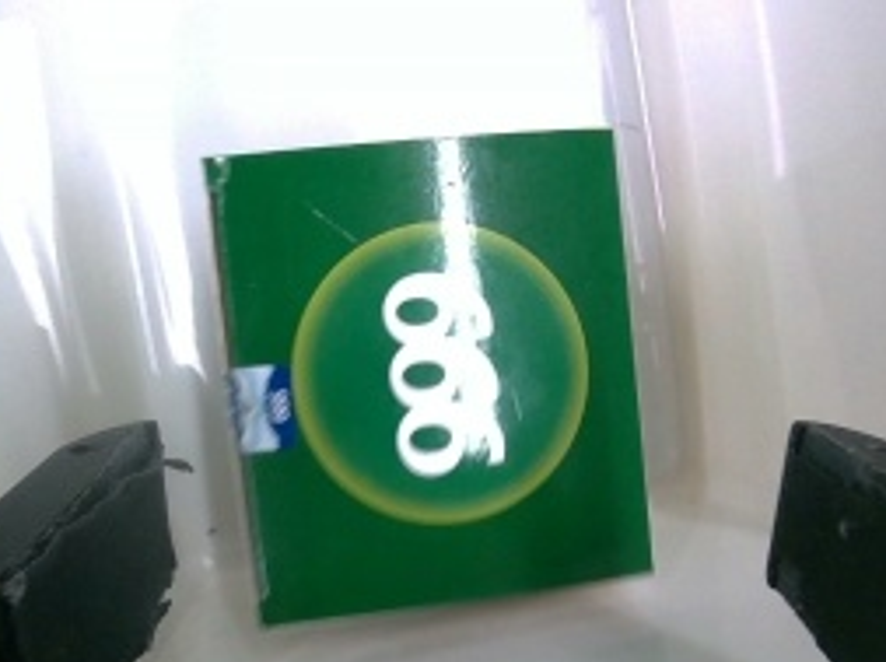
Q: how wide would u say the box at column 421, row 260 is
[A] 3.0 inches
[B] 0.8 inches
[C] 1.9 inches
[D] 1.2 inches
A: A
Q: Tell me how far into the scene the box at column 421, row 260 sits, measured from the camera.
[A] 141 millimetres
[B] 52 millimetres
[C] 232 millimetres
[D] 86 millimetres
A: A
